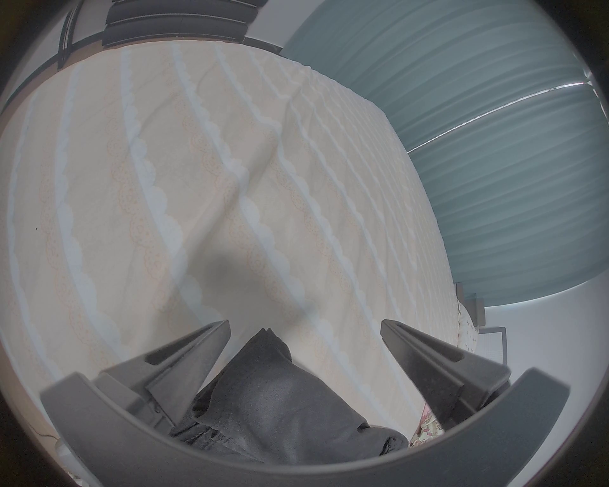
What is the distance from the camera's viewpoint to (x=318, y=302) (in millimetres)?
172

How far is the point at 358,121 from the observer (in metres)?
0.414

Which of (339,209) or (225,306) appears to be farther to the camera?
(339,209)

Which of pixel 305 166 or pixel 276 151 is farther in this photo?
pixel 305 166

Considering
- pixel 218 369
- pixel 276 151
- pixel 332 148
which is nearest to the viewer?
pixel 218 369

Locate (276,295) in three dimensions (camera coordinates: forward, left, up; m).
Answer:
(0.146, 0.025, -0.048)

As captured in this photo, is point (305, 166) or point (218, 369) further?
point (305, 166)

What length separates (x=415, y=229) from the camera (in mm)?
458

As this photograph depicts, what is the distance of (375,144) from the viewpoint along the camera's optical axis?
44.0 cm

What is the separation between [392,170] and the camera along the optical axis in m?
0.464

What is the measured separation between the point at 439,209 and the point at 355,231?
1.407m

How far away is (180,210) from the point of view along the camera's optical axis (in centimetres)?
11.0

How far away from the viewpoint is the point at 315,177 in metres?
0.216

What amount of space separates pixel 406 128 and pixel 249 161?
4.797 feet

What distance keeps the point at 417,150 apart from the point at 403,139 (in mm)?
143

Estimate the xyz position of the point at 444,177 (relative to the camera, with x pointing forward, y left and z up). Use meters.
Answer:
(0.988, -1.103, 0.517)

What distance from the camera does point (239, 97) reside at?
17.2 centimetres

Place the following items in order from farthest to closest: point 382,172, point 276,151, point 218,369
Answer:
1. point 382,172
2. point 276,151
3. point 218,369

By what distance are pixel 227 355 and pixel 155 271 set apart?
8.3 centimetres

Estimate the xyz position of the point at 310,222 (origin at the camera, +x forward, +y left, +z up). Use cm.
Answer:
(19.0, -0.7, 2.3)

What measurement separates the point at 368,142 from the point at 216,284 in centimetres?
49.4

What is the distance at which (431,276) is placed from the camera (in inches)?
19.26

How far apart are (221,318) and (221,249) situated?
0.054m
